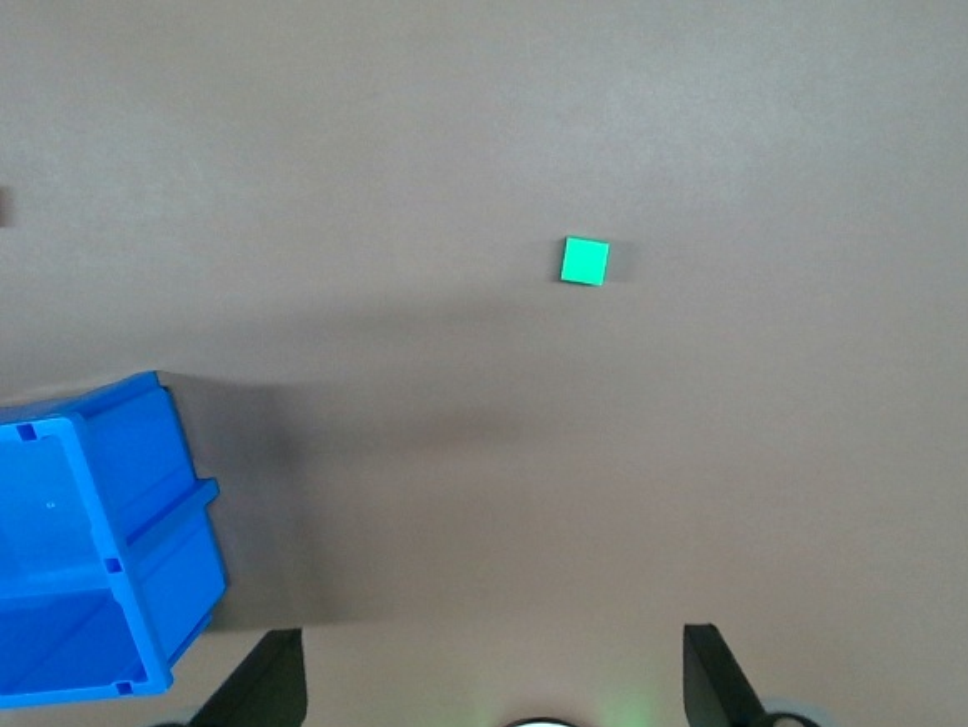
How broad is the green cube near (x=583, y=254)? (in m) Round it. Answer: 0.04 m
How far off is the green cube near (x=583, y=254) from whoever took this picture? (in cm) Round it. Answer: 54 cm
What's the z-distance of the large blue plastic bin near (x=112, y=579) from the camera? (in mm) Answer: 508 mm
